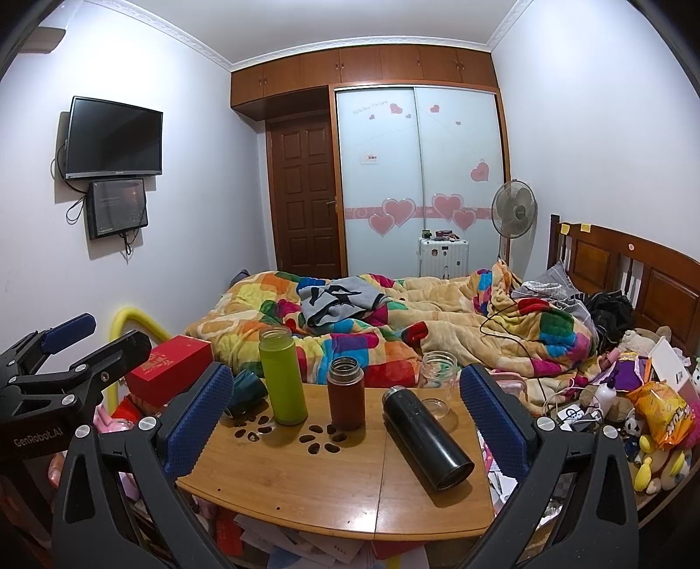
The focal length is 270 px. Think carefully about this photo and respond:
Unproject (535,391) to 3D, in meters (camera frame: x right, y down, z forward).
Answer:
(0.560, 0.297, 0.607)

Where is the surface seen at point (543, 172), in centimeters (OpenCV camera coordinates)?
(141.3, -83.8, 139.8)

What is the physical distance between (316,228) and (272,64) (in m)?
1.94

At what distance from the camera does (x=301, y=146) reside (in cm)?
278.2

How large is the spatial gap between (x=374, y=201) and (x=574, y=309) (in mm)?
1903

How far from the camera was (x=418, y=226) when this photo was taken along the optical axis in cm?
229.1

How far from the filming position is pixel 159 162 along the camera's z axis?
4.164 feet

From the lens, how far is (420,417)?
36.9cm

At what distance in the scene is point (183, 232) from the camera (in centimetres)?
169.0

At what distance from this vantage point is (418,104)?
1919 millimetres

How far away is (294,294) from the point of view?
4.357 feet

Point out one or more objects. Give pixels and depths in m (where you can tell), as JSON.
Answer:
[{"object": "small wooden table", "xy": [306, 482], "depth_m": 0.322}, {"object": "red-brown bottle", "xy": [347, 393], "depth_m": 0.402}, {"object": "clear glass jar", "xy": [438, 383]}, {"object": "dark green faceted cup", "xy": [247, 391], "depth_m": 0.463}, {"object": "green bottle", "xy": [282, 376], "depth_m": 0.414}, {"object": "red box", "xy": [175, 367], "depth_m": 0.619}]

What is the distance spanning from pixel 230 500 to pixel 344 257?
2.29m

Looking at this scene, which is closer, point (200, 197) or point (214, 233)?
point (200, 197)

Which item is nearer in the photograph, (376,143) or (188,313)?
(188,313)

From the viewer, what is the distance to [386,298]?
1.08 meters

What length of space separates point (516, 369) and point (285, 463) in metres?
0.69
